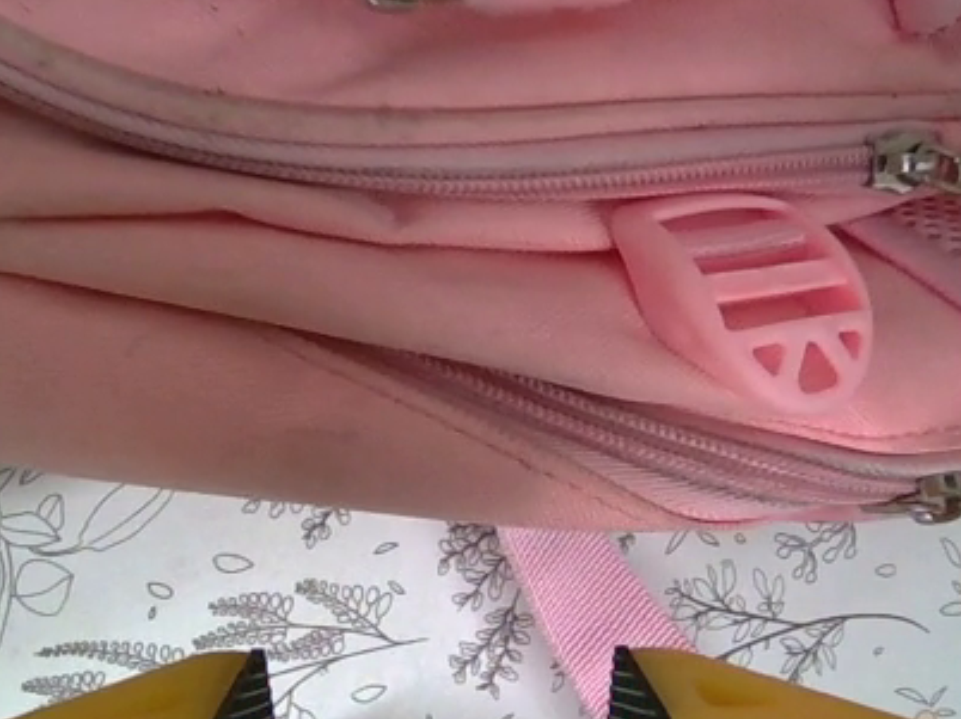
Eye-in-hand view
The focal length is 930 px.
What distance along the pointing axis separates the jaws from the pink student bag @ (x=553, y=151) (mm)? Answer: 53 millimetres
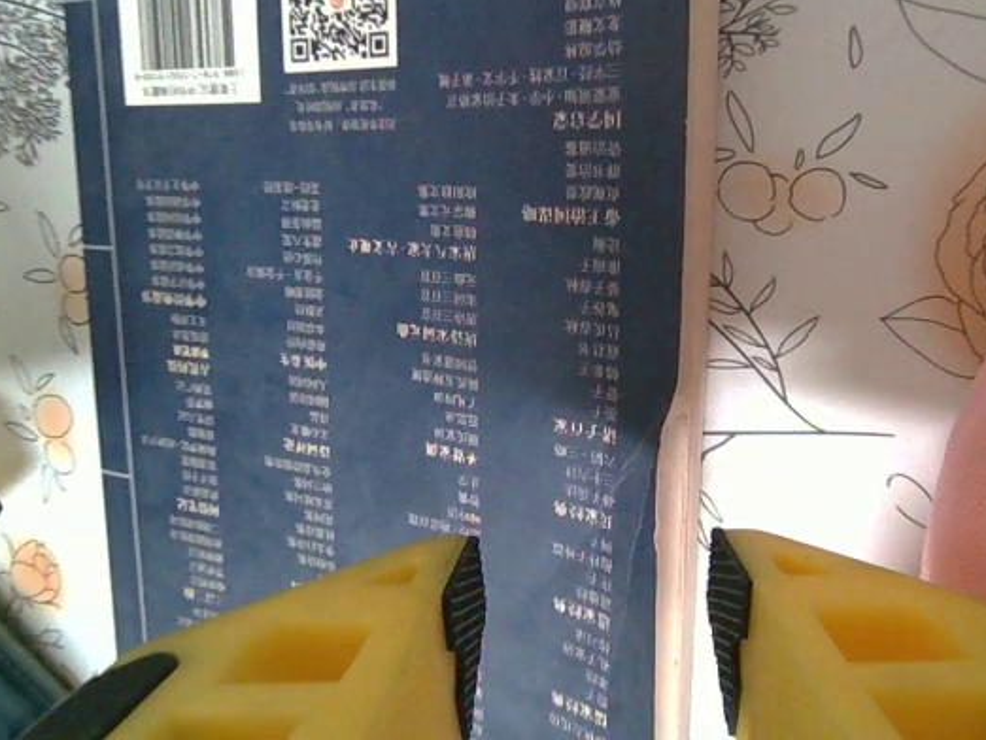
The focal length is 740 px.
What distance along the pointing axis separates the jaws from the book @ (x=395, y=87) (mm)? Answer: 55 millimetres
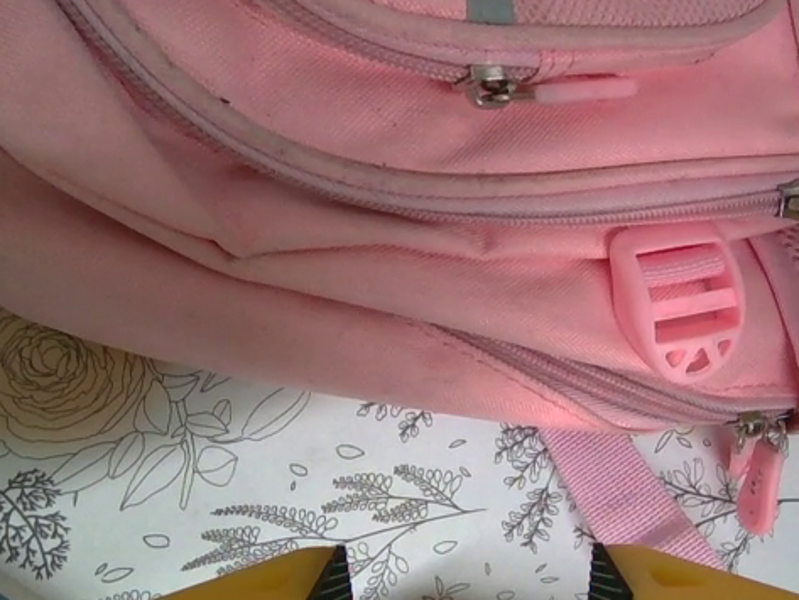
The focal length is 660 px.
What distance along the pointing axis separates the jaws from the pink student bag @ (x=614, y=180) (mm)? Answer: 81 millimetres
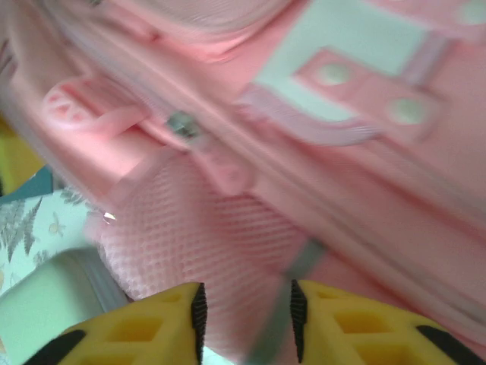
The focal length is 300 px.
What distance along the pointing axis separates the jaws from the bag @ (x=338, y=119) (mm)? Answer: 45 millimetres
